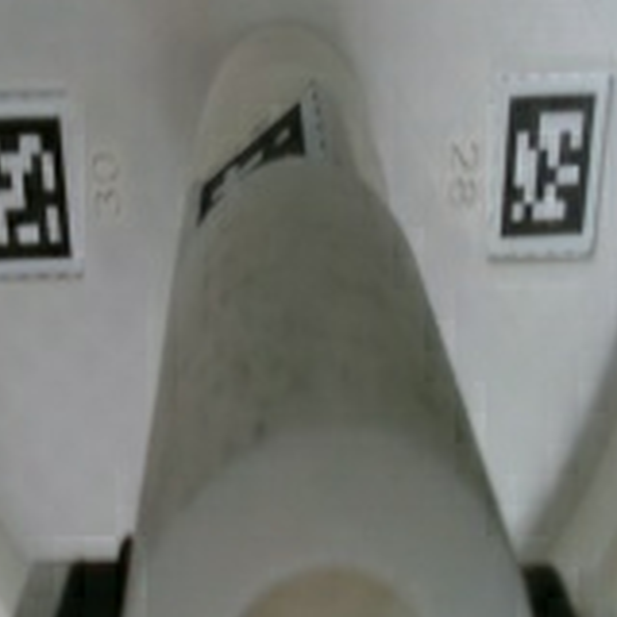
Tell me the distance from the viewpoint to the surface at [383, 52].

The camera sees the surface at [383, 52] at a depth of 14.3cm.

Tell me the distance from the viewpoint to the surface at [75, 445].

The camera sees the surface at [75, 445] at a depth of 16.3cm.

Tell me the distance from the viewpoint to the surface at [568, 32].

The camera sees the surface at [568, 32] at a depth of 14.5cm.

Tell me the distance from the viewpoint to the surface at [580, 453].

The camera sees the surface at [580, 453] at a depth of 17.0cm.

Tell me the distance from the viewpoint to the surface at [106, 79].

The camera sees the surface at [106, 79] at a depth of 14.1cm.

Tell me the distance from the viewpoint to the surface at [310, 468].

The camera sees the surface at [310, 468] at a depth of 5.9cm.

